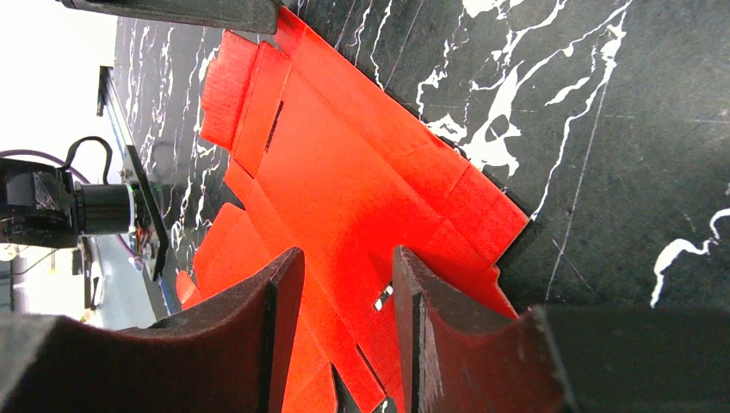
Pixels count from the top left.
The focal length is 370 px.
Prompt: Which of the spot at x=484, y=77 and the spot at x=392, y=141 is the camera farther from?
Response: The spot at x=392, y=141

